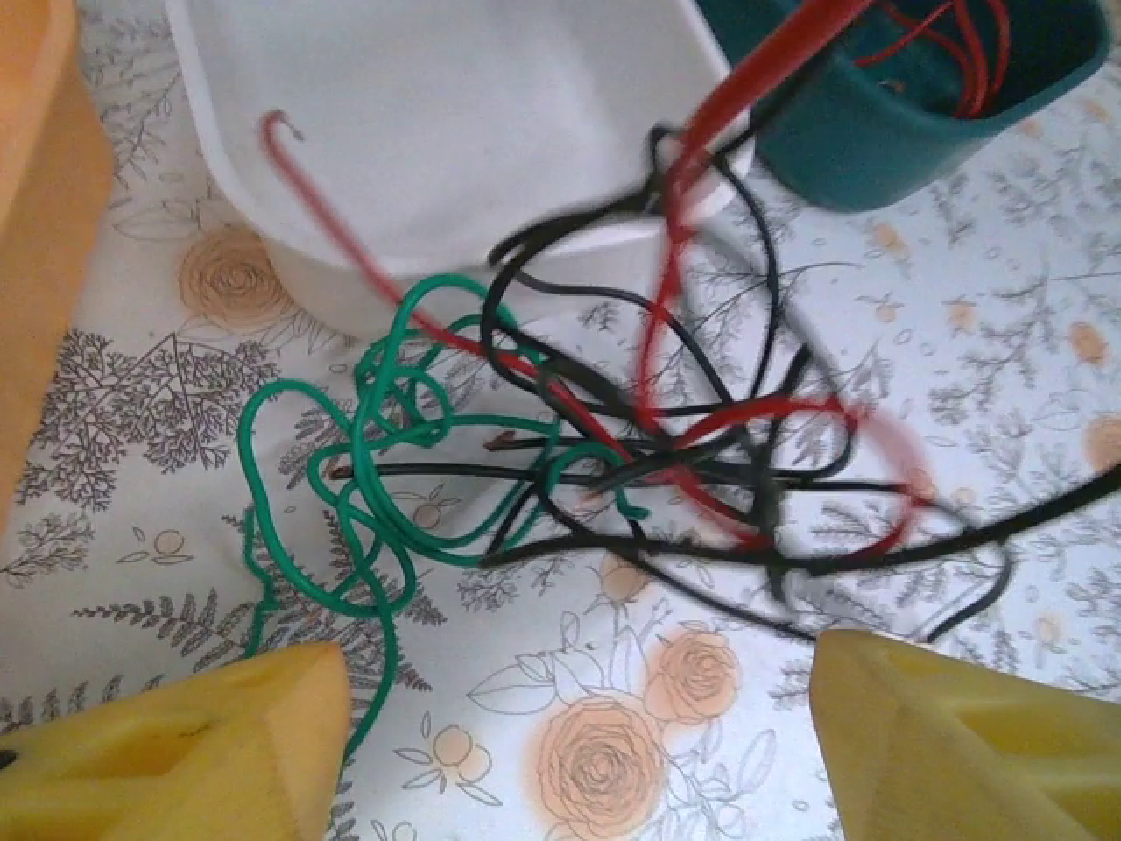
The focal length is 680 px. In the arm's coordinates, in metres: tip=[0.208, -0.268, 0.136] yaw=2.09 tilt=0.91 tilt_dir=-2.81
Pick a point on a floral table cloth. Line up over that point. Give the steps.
Floral table cloth: pixel (570, 701)
Spot straight below the gripper: (482, 708)
Offset right in the picture ≈ 0.027 m
Offset up in the picture ≈ 0.002 m
Picture right, in the arm's axes = (cos(yaw), sin(yaw)) = (cos(2.09), sin(2.09)) = (-0.496, 0.868)
Picture up, in the arm's axes = (-sin(yaw), cos(yaw)) = (-0.868, -0.496)
Move = offset right · picture right + offset up · picture up = 0.027 · (-0.496, 0.868) + 0.002 · (-0.868, -0.496) = (-0.015, 0.022) m
Goal = tip + move = (0.208, -0.268) + (-0.015, 0.022) = (0.193, -0.246) m
Length of the move = √((-0.015)² + 0.022²) = 0.027 m
Lined up already (within 0.02 m)? 0.027 ≥ 0.02, so no
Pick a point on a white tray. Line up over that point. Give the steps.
White tray: pixel (458, 121)
Spot straight below the gripper: (482, 708)
Offset right in the picture ≈ -0.021 m
Offset up in the picture ≈ 0.215 m
Picture right, in the arm's axes = (cos(yaw), sin(yaw)) = (cos(2.09), sin(2.09)) = (-0.496, 0.868)
Picture up, in the arm's axes = (-sin(yaw), cos(yaw)) = (-0.868, -0.496)
Move = offset right · picture right + offset up · picture up = -0.021 · (-0.496, 0.868) + 0.215 · (-0.868, -0.496) = (-0.176, -0.125) m
Goal = tip + move = (0.208, -0.268) + (-0.176, -0.125) = (0.032, -0.393) m
Length of the move = √((-0.176)² + (-0.125)²) = 0.216 m
Lined up already (within 0.02 m)? 0.216 ≥ 0.02, so no
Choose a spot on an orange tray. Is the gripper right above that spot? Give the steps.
Orange tray: pixel (56, 156)
Spot straight below the gripper: (482, 708)
Offset right in the picture ≈ -0.124 m
Offset up in the picture ≈ 0.131 m
Picture right, in the arm's axes = (cos(yaw), sin(yaw)) = (cos(2.09), sin(2.09)) = (-0.496, 0.868)
Picture up, in the arm's axes = (-sin(yaw), cos(yaw)) = (-0.868, -0.496)
Move = offset right · picture right + offset up · picture up = -0.124 · (-0.496, 0.868) + 0.131 · (-0.868, -0.496) = (-0.052, -0.173) m
Goal = tip + move = (0.208, -0.268) + (-0.052, -0.173) = (0.156, -0.441) m
Length of the move = √((-0.052)² + (-0.173)²) = 0.181 m
Lined up (within 0.02 m)? 0.181 ≥ 0.02, so no
